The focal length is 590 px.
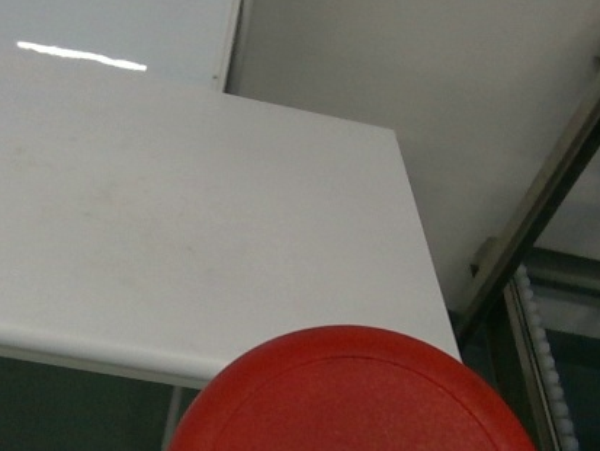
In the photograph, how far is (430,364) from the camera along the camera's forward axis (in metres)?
0.07

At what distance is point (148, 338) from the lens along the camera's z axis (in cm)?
45.0

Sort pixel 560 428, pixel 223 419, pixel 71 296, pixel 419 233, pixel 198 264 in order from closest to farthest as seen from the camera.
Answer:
pixel 223 419
pixel 71 296
pixel 198 264
pixel 419 233
pixel 560 428

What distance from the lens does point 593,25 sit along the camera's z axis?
1.13 m

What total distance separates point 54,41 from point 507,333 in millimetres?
1007

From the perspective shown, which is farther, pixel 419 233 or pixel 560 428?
pixel 560 428

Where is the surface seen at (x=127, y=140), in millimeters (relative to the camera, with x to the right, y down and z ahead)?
(-199, -97, 669)

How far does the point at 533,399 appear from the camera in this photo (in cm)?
111.1

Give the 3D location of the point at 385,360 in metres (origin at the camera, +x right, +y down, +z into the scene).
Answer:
(0.010, 0.016, 0.069)

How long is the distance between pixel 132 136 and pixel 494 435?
2.175 feet

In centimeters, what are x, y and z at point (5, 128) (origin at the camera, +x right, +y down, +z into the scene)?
(-32.0, -10.5, 62.6)

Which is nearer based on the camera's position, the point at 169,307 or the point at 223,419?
the point at 223,419

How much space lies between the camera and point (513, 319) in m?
1.25

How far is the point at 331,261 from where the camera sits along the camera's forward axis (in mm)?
590

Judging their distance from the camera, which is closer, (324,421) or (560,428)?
(324,421)

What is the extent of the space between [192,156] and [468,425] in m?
0.64

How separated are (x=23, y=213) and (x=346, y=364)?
52.7cm

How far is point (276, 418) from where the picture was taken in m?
0.07

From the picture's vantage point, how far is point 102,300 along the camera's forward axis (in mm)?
468

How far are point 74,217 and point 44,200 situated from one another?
0.123 feet

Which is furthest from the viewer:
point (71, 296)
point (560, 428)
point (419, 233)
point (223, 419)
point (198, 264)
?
point (560, 428)

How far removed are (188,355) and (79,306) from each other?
0.10 metres

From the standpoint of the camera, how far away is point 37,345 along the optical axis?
1.383 feet
